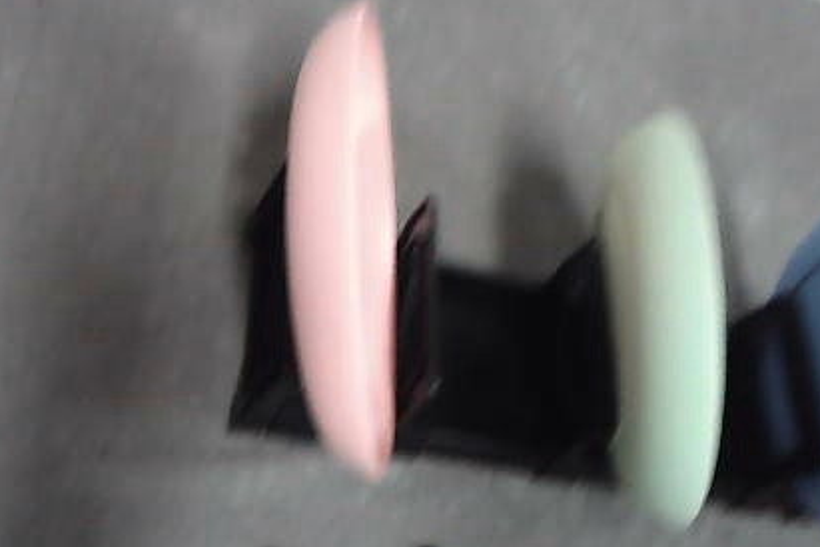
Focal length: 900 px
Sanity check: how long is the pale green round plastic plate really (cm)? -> 18.0 centimeters.
